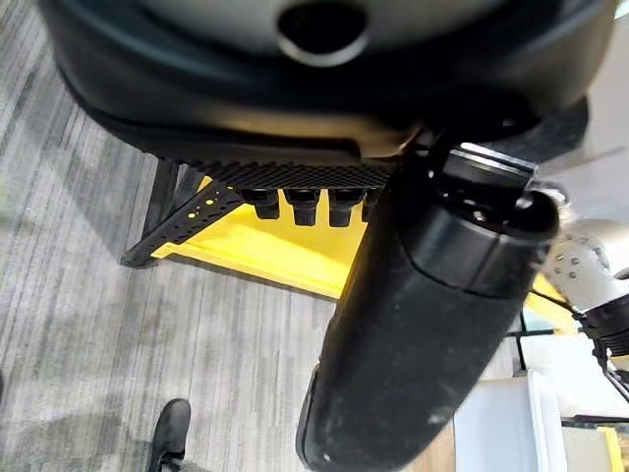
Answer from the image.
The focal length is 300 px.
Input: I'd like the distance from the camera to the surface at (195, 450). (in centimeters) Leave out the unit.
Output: 64.4
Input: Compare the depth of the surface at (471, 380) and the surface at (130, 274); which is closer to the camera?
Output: surface at (471, 380)
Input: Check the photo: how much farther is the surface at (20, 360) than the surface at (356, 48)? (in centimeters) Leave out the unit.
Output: 44.5
